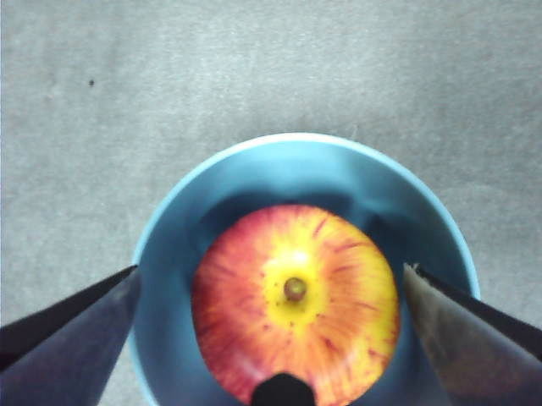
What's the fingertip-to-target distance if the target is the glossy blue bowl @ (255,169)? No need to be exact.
The distance separating the glossy blue bowl @ (255,169) from the fingertips is 2 in.
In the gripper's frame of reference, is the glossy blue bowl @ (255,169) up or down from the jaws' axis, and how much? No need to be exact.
The up/down offset of the glossy blue bowl @ (255,169) from the tool axis, in gripper coordinates, is 1 in up.
